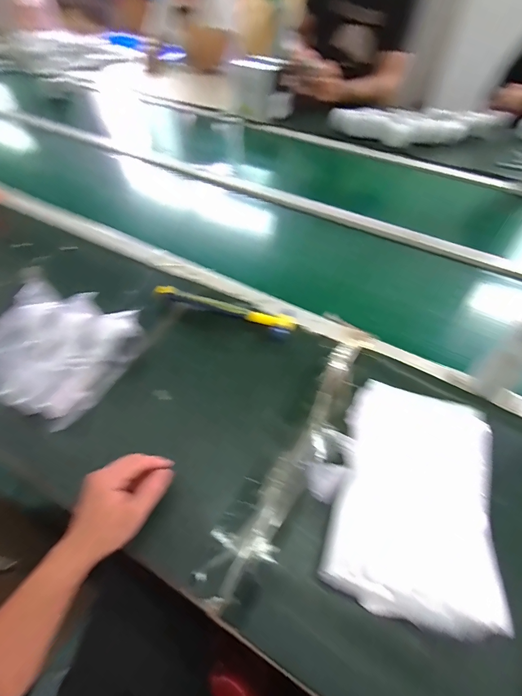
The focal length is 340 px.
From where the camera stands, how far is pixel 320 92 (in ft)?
3.764

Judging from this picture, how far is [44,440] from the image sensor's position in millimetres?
482

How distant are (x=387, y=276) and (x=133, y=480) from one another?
1.028m

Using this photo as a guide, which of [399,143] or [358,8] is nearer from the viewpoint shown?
[399,143]

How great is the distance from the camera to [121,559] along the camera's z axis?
1.848 ft

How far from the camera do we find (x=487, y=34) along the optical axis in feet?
5.254

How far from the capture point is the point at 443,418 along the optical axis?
1.438 ft

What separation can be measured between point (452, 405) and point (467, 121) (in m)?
0.968

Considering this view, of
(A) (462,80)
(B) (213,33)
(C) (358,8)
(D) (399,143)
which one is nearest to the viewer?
(D) (399,143)

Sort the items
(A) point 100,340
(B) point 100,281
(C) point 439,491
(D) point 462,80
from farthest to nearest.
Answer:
(D) point 462,80, (B) point 100,281, (A) point 100,340, (C) point 439,491

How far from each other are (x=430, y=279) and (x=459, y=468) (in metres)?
0.818

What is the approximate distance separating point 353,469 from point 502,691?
237mm

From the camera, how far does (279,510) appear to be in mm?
419

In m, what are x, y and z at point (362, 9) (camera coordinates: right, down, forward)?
(0.337, -1.122, 1.135)

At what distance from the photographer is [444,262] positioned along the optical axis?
41.21 inches

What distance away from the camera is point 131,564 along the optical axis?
56.2cm

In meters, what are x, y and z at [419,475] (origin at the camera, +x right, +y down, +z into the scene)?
(0.188, 0.151, 0.405)

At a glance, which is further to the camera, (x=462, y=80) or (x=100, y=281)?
(x=462, y=80)

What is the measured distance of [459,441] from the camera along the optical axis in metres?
0.420

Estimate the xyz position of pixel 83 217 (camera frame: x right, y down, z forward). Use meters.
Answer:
(-0.651, -0.478, 1.257)

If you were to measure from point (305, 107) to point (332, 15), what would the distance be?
418mm

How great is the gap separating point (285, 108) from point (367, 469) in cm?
116.5

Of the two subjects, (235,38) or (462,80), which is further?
(462,80)
